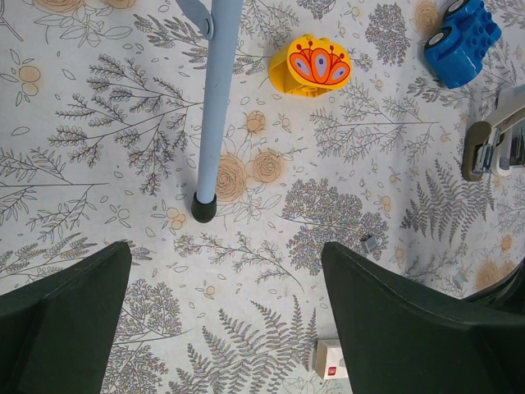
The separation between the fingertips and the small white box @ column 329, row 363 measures 9.3 in.
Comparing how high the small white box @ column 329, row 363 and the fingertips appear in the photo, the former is lower.
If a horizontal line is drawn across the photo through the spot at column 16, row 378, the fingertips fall above it.
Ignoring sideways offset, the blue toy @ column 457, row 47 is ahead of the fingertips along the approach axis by 10.2 in.
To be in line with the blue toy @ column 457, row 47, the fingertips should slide 8.8 in right.
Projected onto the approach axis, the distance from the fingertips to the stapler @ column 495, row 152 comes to 8.7 in.
